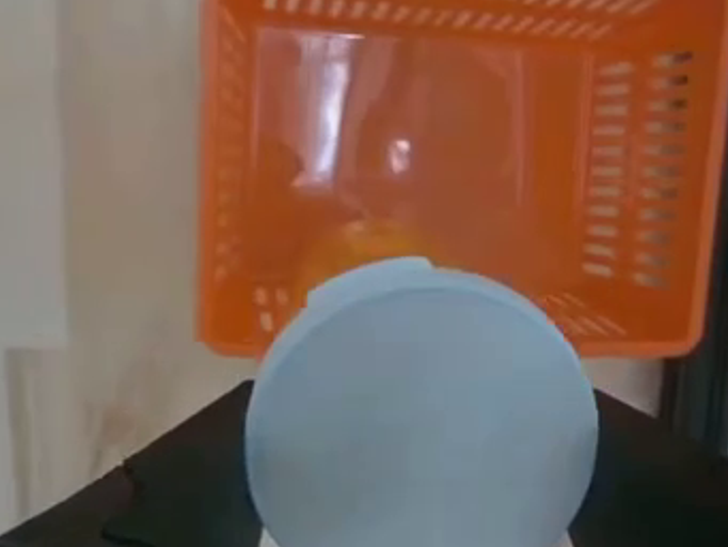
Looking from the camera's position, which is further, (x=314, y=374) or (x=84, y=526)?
(x=314, y=374)

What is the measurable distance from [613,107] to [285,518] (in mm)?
200

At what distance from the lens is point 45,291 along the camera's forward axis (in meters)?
0.227

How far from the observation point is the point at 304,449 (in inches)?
3.78

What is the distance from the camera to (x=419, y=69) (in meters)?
0.241

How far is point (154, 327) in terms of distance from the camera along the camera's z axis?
235 mm

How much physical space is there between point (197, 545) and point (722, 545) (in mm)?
50

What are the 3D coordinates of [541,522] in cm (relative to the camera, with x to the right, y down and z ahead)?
(2.6, 3.6, 10.1)

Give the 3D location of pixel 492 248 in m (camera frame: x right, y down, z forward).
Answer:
(0.046, -0.009, 0.255)

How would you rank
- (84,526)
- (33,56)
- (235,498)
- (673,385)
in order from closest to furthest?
(84,526), (235,498), (33,56), (673,385)

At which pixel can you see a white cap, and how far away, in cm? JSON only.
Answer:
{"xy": [421, 428], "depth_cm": 9.9}

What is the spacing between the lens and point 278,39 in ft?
0.755

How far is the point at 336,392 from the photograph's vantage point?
96 millimetres

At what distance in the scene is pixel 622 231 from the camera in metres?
0.240

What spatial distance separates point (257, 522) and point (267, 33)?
0.587ft

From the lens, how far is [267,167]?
23.4cm
